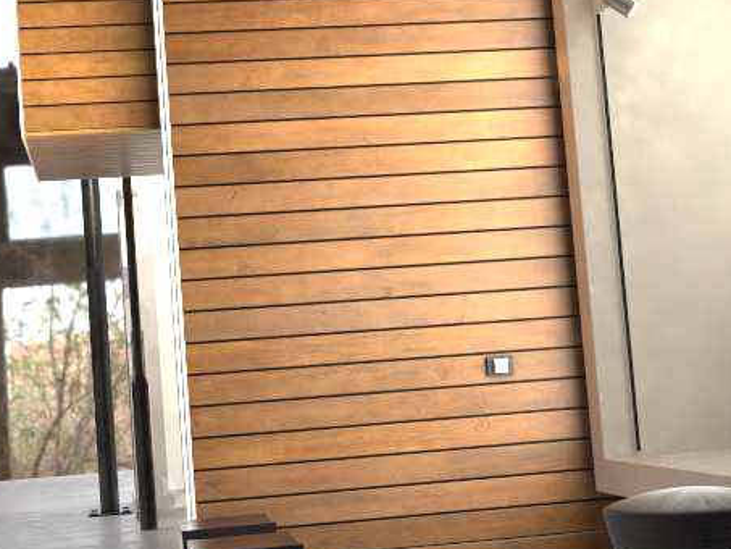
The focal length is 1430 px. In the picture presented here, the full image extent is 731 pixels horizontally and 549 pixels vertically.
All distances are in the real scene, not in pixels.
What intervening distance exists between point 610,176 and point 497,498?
1.47 m

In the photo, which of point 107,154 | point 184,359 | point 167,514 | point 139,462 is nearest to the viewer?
point 184,359

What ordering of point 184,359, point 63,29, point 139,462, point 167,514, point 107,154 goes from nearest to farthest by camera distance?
point 184,359 → point 63,29 → point 107,154 → point 139,462 → point 167,514

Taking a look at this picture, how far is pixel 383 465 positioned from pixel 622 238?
4.67 feet

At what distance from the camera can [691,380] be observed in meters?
6.23

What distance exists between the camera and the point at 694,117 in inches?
249

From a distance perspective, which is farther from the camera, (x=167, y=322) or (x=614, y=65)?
(x=167, y=322)

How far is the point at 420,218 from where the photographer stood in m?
6.26

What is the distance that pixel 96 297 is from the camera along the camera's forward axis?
10.8 meters

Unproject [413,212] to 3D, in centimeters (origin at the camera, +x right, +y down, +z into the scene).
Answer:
(21, -27, 626)

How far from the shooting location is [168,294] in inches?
402

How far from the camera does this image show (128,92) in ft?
23.8

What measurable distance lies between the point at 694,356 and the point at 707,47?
1.36 meters

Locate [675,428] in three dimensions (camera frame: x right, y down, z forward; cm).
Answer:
(133, 66, 620)

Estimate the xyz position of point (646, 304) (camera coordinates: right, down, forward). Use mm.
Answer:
(1209, 128, 6218)

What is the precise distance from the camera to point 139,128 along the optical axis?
23.8ft

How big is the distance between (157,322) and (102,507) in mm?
1619

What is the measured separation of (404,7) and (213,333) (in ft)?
5.48

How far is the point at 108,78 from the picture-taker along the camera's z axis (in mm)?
7252

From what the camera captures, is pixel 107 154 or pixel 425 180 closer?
pixel 425 180

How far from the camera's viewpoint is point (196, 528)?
17.0 ft

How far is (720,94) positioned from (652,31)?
41 cm
